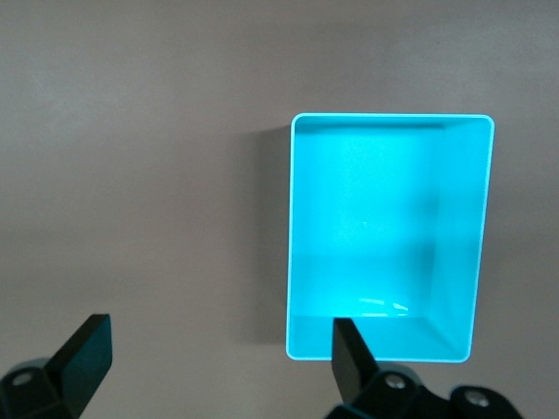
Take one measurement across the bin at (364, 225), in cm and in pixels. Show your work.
Actual size ~ 25.3 cm
Opposite edges: (288, 235), (483, 240)
Size in pixels = sqrt((483 - 288)**2 + (240 - 235)**2) = 195 px
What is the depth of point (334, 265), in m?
0.574
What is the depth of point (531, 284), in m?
0.572
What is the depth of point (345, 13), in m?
0.522
